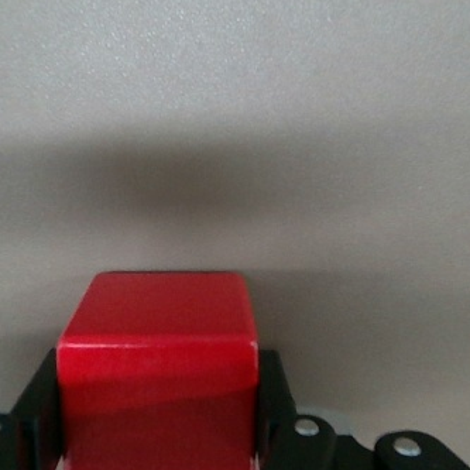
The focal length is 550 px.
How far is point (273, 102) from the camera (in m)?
0.172
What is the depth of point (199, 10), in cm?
16.7
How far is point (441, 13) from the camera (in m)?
0.169
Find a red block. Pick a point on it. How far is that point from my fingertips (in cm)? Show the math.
Where the fingertips would meet: at (162, 379), depth ~ 16.4 cm
Red block: at (158, 346), depth ~ 13.5 cm
Forward = object depth - fingertip depth = 13.5 - 16.4 = -2.9 cm
Right of the fingertips ~ 0.1 cm
Down from the fingertips ~ -1.9 cm
Total distance = sqrt(forward**2 + right**2 + down**2) = sqrt((-2.9)**2 + 0.1**2 + (-1.9)**2) = 3.5 cm
